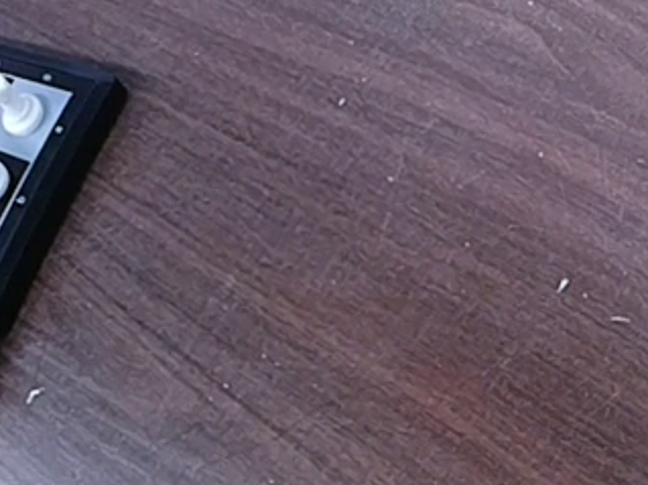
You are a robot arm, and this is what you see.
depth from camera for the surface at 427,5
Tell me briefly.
About 272 millimeters.
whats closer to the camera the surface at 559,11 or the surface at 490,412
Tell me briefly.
The surface at 490,412, I think.
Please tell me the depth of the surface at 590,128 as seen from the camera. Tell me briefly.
Somewhere near 245 millimeters.
